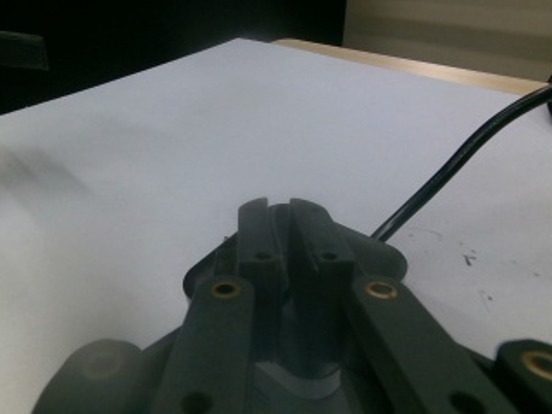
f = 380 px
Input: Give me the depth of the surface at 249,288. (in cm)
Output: Approx. 7.3 cm
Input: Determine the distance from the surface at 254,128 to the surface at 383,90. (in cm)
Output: Approx. 14.3 cm
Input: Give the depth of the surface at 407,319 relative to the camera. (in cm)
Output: Approx. 6.6 cm
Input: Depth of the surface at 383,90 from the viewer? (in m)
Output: Approx. 0.384 m
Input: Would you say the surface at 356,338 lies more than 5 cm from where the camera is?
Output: Yes
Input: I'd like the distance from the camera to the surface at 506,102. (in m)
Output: Approx. 0.343 m
